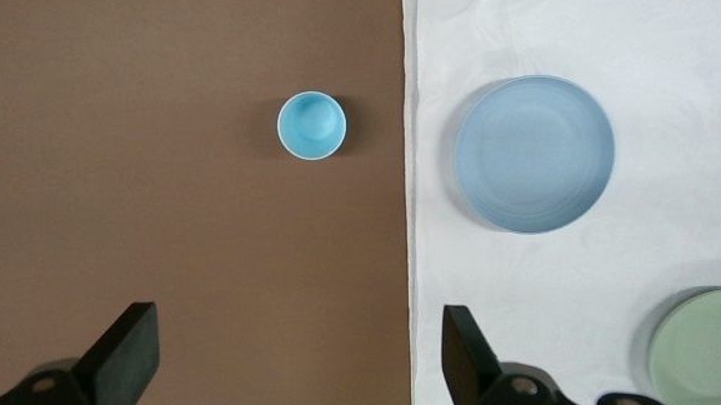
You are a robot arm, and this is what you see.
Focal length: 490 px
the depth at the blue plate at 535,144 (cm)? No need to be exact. around 61 cm
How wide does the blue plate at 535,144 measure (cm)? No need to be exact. around 20 cm
